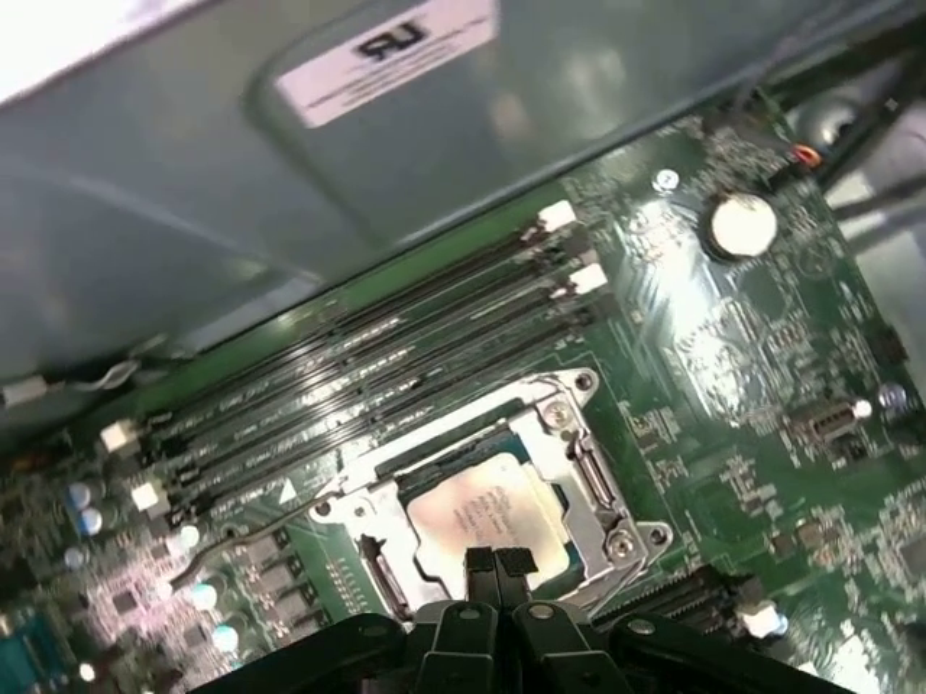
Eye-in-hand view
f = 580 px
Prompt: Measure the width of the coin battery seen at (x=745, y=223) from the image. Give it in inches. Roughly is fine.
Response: 1 inch

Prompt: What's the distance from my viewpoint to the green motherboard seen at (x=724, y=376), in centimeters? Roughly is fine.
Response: 18 centimeters

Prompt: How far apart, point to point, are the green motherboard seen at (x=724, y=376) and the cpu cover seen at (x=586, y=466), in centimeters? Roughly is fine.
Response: 5 centimeters

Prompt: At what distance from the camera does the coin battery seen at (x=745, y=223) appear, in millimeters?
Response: 178 millimeters

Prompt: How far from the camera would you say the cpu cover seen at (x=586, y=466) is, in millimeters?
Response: 180 millimeters

